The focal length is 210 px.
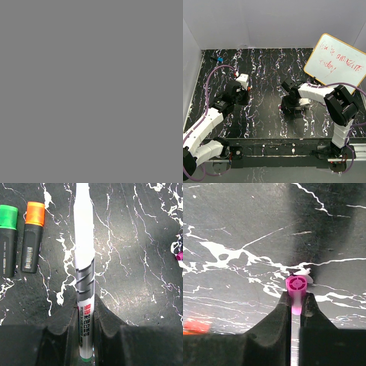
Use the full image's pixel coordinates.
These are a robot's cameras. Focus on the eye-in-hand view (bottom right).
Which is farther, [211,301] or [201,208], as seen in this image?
[211,301]

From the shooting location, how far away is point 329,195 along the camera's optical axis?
76mm

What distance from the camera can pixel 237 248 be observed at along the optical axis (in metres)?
0.121

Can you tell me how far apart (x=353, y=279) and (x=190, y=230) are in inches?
3.70

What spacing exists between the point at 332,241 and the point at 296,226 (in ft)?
0.063

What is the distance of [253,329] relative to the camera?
0.278 ft

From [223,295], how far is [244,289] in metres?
0.030

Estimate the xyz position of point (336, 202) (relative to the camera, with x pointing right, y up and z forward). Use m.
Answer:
(0.024, 0.028, 0.078)

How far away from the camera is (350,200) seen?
76 mm

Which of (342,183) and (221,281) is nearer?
(342,183)

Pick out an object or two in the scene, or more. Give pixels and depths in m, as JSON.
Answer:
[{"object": "purple cap", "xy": [296, 284], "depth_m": 0.130}]

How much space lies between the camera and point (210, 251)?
5.10 inches

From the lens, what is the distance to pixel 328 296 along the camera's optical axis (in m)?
0.150

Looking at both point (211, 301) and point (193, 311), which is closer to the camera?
point (211, 301)

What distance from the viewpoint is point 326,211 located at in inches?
3.28

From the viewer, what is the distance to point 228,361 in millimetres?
35

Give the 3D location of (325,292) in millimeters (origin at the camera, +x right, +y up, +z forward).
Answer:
(36, -12, 146)
